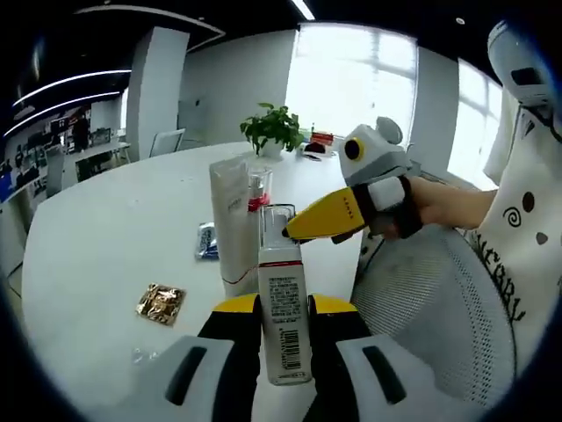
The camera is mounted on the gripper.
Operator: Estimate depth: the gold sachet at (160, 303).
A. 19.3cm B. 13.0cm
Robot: A. 19.3cm
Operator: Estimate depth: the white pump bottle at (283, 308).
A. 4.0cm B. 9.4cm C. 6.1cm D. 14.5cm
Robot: B. 9.4cm
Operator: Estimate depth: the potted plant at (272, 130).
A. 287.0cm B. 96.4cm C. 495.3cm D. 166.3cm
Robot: B. 96.4cm
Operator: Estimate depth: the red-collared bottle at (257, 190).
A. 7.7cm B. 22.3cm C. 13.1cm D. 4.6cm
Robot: B. 22.3cm
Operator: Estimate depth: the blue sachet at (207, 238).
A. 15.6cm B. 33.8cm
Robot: B. 33.8cm
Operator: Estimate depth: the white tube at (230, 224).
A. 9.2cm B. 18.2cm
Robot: B. 18.2cm
